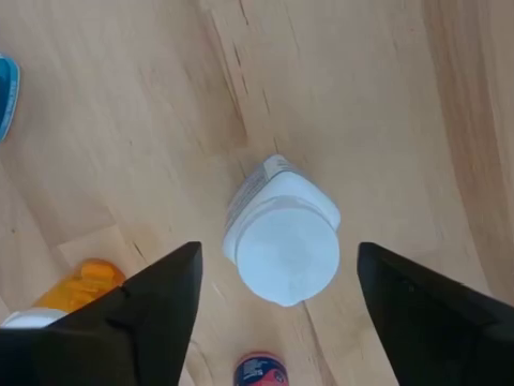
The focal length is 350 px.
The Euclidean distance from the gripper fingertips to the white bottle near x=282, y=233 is 16 mm.
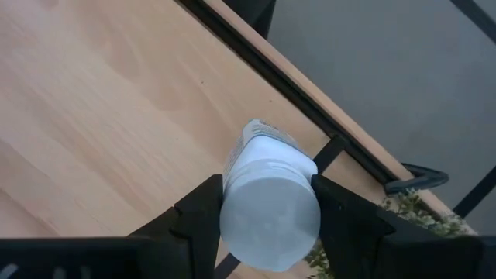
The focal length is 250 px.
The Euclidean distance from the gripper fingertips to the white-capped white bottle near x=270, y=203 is 22 mm.
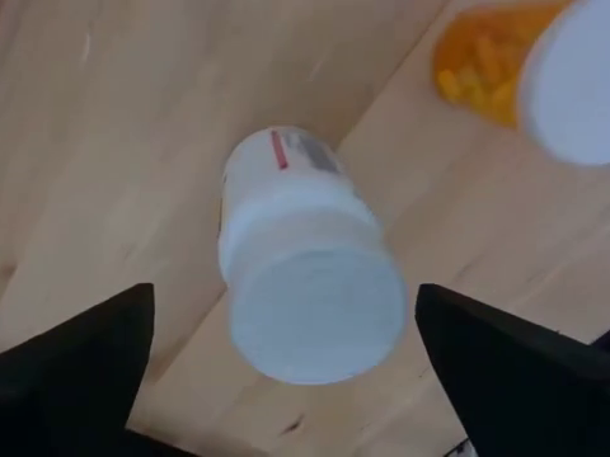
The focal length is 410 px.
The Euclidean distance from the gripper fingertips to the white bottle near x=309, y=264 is 17 mm.
